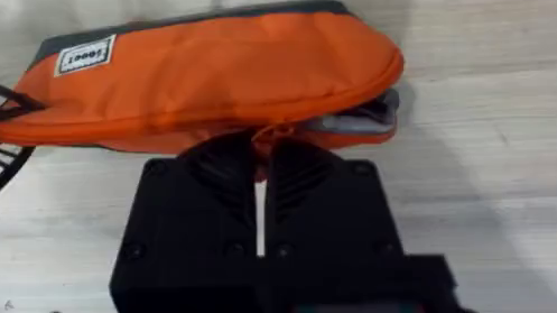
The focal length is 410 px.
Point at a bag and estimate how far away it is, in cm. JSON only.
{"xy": [281, 70], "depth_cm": 19.4}
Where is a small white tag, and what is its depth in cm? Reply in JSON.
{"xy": [87, 55], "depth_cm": 23.1}
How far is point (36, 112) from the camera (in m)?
0.21
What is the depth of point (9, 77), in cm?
29.4
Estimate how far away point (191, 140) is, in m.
0.21
